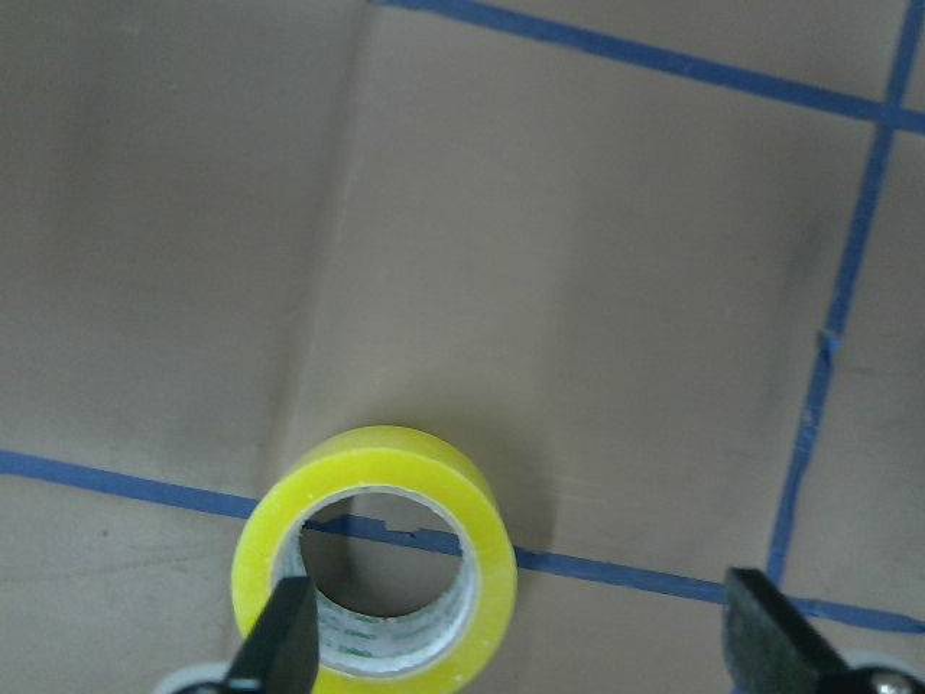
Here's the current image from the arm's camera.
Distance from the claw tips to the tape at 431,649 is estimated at 0.136 m.
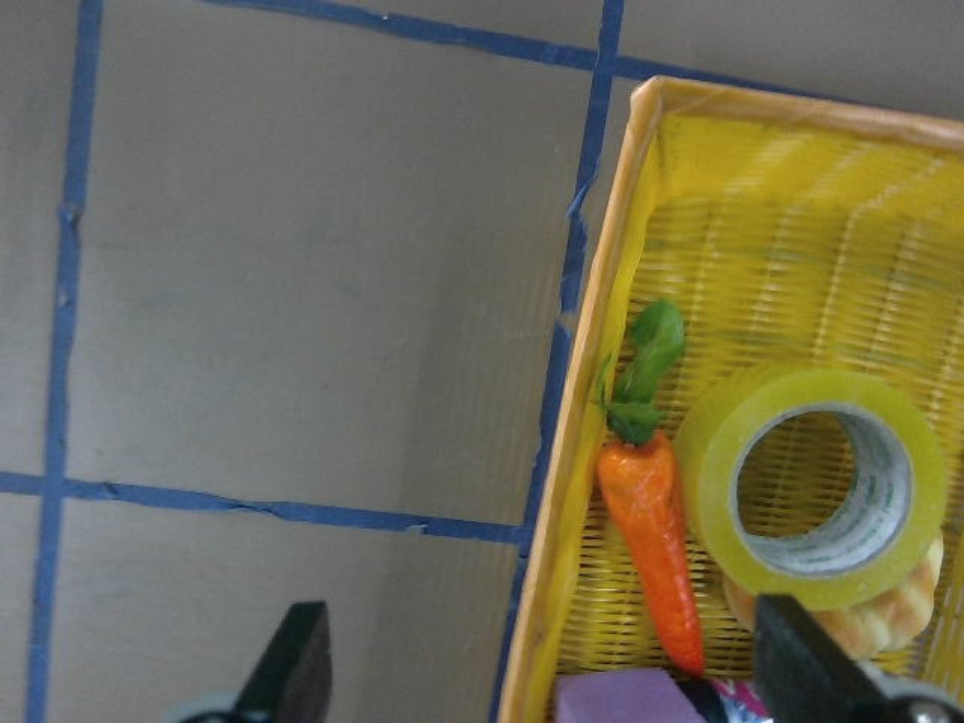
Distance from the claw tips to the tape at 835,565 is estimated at 0.218 m.
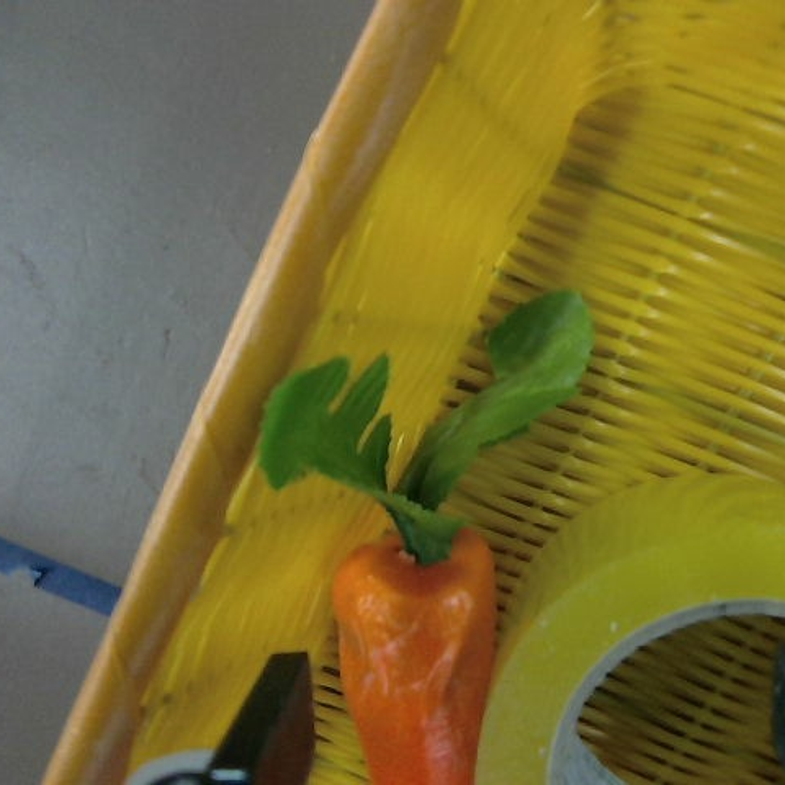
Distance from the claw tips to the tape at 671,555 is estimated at 0.040 m.
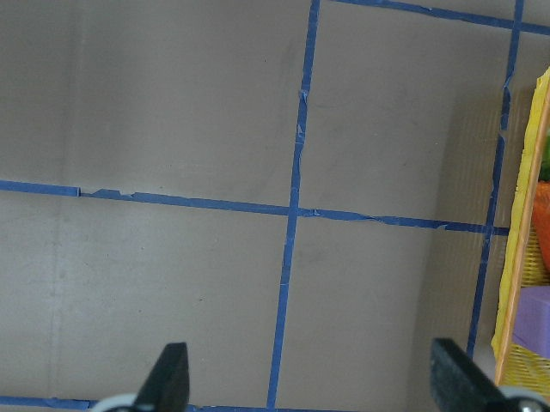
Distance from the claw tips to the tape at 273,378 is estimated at 0.335 m.
